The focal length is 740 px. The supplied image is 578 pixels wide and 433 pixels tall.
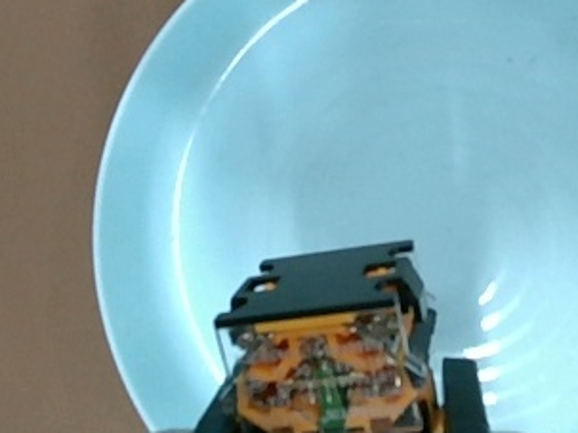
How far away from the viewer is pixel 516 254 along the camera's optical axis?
0.189 metres

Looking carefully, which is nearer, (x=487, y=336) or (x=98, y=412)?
(x=487, y=336)

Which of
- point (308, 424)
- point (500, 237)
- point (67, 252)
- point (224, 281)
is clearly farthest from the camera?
point (67, 252)

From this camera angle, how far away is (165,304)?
213 mm

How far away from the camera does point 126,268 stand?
20.9 cm

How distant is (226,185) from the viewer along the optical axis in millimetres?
204

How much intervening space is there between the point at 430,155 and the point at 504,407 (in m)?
0.071

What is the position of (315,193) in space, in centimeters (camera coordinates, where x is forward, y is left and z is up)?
(19.9, -0.8, 0.6)

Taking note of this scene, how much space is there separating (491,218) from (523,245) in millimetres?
11

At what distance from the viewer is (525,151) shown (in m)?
0.183

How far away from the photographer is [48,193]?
229 mm

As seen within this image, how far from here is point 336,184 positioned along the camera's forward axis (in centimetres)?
19.7

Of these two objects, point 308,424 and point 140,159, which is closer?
point 308,424

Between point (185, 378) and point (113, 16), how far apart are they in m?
0.103

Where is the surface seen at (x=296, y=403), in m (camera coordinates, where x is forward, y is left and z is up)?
(0.134, -0.002, -0.033)

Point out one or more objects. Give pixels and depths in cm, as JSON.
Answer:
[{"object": "orange switch", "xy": [332, 350], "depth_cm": 13.1}]

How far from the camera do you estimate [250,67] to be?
19.4 cm

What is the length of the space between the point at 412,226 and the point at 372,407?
2.83 inches
